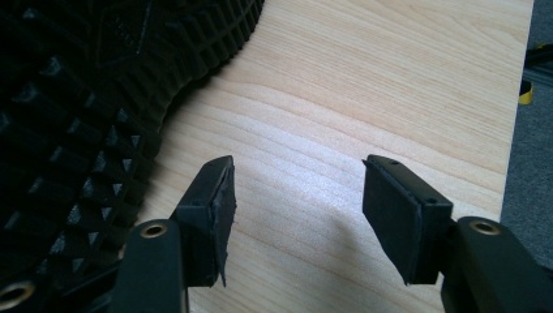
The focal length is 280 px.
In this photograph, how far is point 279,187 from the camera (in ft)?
0.420

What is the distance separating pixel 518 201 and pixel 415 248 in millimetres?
1008

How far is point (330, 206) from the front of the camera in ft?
0.406

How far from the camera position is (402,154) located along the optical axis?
0.135m

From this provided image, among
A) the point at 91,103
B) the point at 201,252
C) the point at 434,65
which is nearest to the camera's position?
the point at 201,252

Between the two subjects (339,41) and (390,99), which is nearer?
(390,99)

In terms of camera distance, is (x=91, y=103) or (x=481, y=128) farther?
(x=481, y=128)

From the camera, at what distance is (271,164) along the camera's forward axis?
0.133m

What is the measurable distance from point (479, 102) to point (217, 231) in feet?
0.505

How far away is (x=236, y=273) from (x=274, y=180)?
42 millimetres

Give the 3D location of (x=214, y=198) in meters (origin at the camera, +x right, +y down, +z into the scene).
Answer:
(-0.015, 0.011, 0.071)

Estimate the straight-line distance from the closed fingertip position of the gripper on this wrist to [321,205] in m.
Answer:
0.022

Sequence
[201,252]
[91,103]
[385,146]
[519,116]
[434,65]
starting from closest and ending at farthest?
[201,252]
[91,103]
[385,146]
[434,65]
[519,116]

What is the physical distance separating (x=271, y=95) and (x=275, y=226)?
7.0cm

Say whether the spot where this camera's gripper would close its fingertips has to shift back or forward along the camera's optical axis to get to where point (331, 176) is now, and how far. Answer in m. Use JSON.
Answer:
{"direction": "forward", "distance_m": 0.018}

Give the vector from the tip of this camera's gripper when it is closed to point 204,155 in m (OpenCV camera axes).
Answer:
(-0.043, -0.007, 0.023)

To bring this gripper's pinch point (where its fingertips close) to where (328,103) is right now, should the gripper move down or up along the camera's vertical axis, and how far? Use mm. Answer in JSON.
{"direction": "up", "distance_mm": 34}

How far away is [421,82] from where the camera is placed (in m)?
0.156

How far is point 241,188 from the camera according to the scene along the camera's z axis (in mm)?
128

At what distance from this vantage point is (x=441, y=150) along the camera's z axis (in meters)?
0.136

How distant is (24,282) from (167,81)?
89 millimetres

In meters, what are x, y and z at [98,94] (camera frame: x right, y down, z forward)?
(-0.058, -0.020, 0.092)

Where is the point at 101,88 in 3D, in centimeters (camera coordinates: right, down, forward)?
(-5.8, -2.3, 9.3)

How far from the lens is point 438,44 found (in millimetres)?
170

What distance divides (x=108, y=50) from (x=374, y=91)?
0.125m

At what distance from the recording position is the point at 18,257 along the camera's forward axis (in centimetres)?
7.8

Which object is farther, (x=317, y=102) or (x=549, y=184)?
(x=549, y=184)
